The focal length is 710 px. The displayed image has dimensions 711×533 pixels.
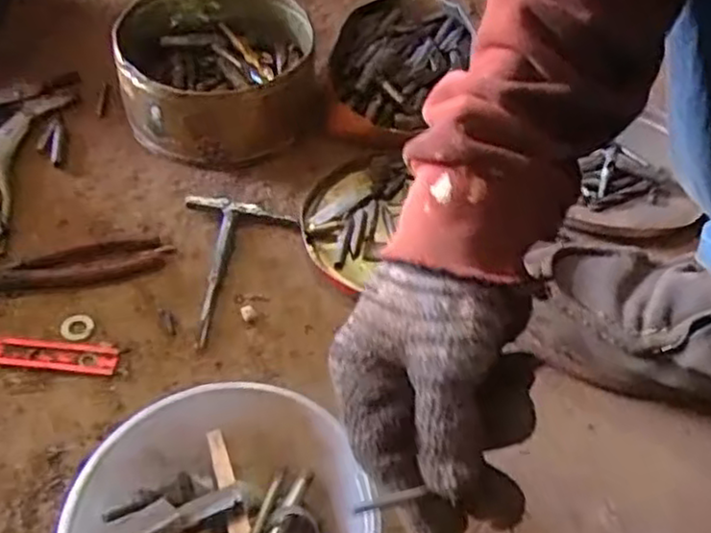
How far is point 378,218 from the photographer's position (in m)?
0.63

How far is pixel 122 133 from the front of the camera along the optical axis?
25.75 inches

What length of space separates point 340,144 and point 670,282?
1.048 feet

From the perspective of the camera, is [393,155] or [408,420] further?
[393,155]

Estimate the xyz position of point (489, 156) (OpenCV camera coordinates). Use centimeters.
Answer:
(6.2, -5.1, 32.4)

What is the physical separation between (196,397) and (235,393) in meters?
0.02

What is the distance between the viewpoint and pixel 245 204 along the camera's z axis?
0.62 meters

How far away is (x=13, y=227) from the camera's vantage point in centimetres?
57.6

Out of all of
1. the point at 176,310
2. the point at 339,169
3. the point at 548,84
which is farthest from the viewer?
the point at 339,169

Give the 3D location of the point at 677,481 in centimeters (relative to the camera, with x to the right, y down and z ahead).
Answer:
(22.2, 14.8, 49.1)

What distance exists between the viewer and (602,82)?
34.1 cm

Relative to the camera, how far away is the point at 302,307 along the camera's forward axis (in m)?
0.57

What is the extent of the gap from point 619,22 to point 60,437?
0.42m

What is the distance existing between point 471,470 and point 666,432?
0.24m

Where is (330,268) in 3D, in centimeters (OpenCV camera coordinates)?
(-2.1, 0.2, 59.3)

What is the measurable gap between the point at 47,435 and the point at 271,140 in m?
0.31

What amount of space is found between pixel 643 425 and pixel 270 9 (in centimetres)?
53.2

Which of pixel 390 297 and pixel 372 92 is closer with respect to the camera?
pixel 390 297

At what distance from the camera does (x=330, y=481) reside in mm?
435

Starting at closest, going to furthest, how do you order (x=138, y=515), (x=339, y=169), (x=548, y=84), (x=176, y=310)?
(x=548, y=84) < (x=138, y=515) < (x=176, y=310) < (x=339, y=169)

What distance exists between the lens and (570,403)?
1.692 ft

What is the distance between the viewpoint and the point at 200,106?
0.60 m

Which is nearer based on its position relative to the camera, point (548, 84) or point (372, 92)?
point (548, 84)
